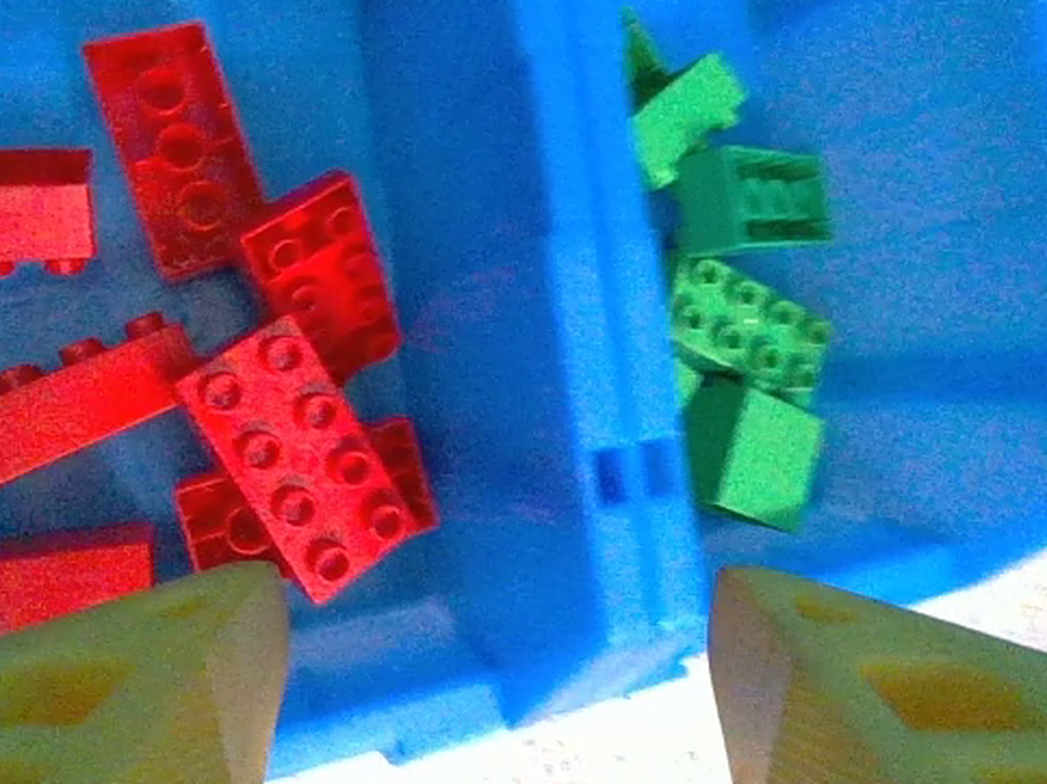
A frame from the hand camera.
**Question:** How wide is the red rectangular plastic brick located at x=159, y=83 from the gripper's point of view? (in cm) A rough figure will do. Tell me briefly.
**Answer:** Approximately 3 cm.

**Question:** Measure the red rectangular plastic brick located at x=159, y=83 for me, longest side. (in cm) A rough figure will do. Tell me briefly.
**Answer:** Looks like 6 cm.

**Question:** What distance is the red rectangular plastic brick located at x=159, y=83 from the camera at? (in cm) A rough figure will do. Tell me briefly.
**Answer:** Maybe 22 cm.

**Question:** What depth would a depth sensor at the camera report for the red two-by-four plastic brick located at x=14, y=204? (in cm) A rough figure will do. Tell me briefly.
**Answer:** Maybe 20 cm.

